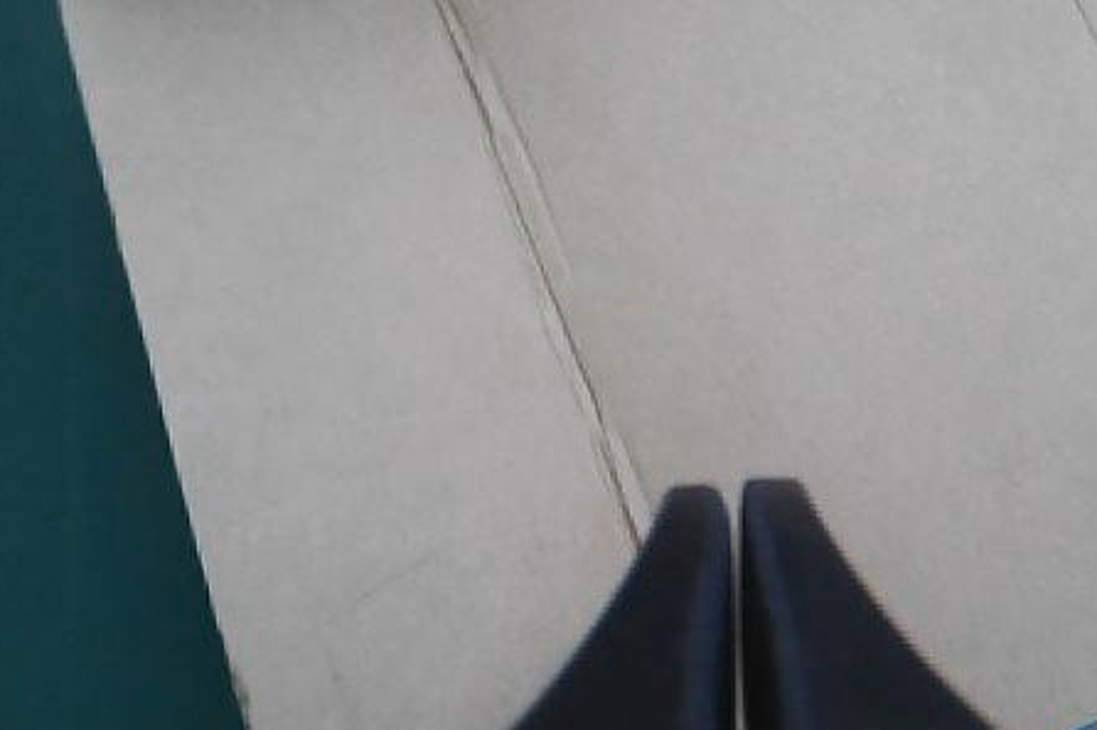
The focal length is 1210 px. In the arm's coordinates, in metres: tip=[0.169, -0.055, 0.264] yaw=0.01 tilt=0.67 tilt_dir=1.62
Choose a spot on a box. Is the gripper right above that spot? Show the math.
Box: at (928, 217)
Spot straight below the gripper: (761, 609)
Gap right in the picture ~ 0.050 m
Gap up in the picture ~ 0.103 m
Picture right, in the arm's axes = (cos(yaw), sin(yaw)) = (cos(0.01), sin(0.01)) = (1.000, 0.010)
Picture up, in the arm's axes = (-sin(yaw), cos(yaw)) = (-0.010, 1.000)
Move = gap right * picture right + gap up * picture up = 0.050 * (1.000, 0.010) + 0.103 * (-0.010, 1.000) = (0.049, 0.103) m
New position = tip + move = (0.169, -0.055) + (0.049, 0.103) = (0.218, 0.048) m
Length of the move = sqrt(0.049**2 + 0.103**2) = 0.114 m
Lined up (within 0.02 m)? 0.114 >= 0.02, so no
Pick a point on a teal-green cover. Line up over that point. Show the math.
Teal-green cover: at (43, 465)
Spot straight below the gripper: (761, 609)
Gap right in the picture ~ -0.199 m
Gap up in the picture ~ 0.046 m
Picture right, in the arm's axes = (cos(yaw), sin(yaw)) = (cos(0.01), sin(0.01)) = (1.000, 0.010)
Picture up, in the arm's axes = (-sin(yaw), cos(yaw)) = (-0.010, 1.000)
Move = gap right * picture right + gap up * picture up = -0.199 * (1.000, 0.010) + 0.046 * (-0.010, 1.000) = (-0.199, 0.044) m
New position = tip + move = (0.169, -0.055) + (-0.199, 0.044) = (-0.030, -0.011) m
Length of the move = sqrt((-0.199)**2 + 0.044**2) = 0.204 m
Already lined up (within 0.02 m)? 0.204 >= 0.02, so no
